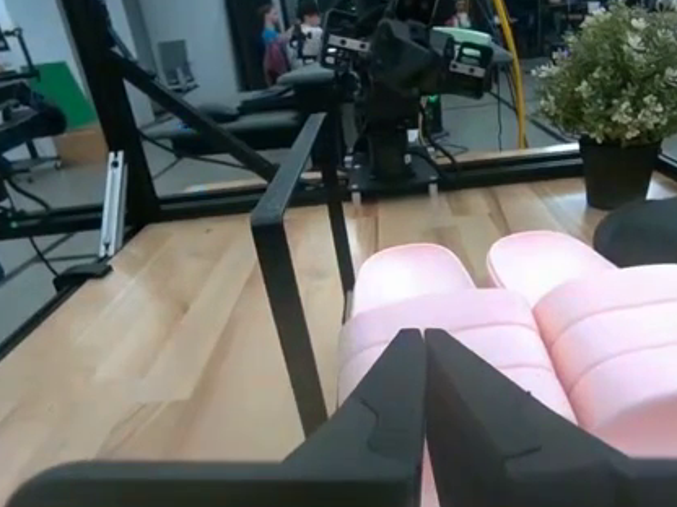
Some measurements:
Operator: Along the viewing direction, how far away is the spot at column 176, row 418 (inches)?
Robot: 14.7
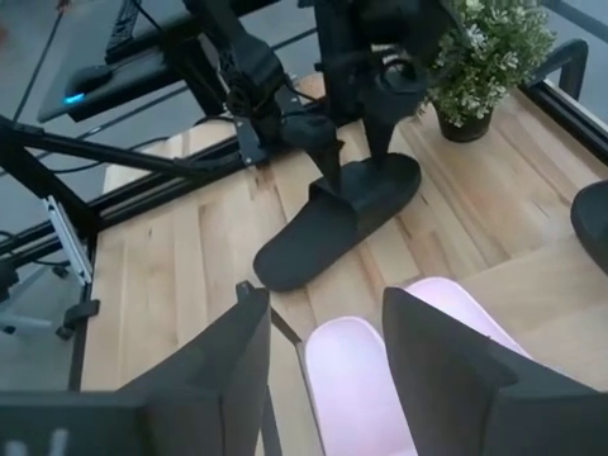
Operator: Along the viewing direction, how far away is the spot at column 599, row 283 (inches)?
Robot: 14.9
